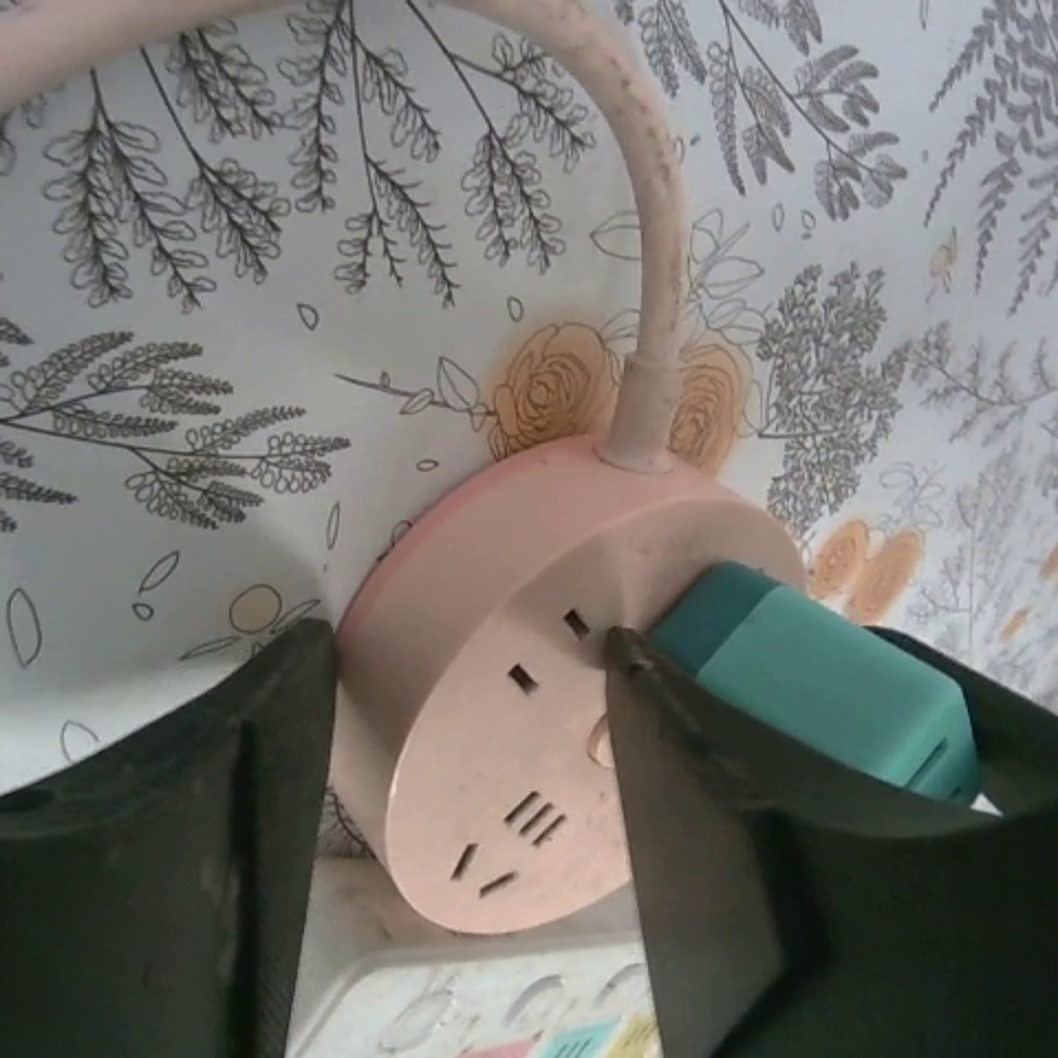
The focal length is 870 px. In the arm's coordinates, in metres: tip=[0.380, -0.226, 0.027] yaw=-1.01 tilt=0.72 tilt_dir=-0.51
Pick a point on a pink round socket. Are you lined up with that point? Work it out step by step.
Pink round socket: pixel (490, 794)
Spot straight below the gripper: (466, 639)
Gap right in the image ≈ -0.003 m
Gap up in the image ≈ -0.026 m
Image right, in the arm's axes = (cos(yaw), sin(yaw)) = (cos(-1.01), sin(-1.01)) = (0.532, -0.847)
Image up, in the arm's axes = (-sin(yaw), cos(yaw)) = (0.847, 0.532)
Move = gap right × image right + gap up × image up = -0.003 × (0.532, -0.847) + (-0.026) × (0.847, 0.532) = (-0.024, -0.011) m
New position = tip + move = (0.380, -0.226) + (-0.024, -0.011) = (0.356, -0.237) m
Length of the move = √((-0.024)² + (-0.011)²) = 0.026 m
Lined up (within 0.02 m)? 0.026 ≥ 0.02, so no
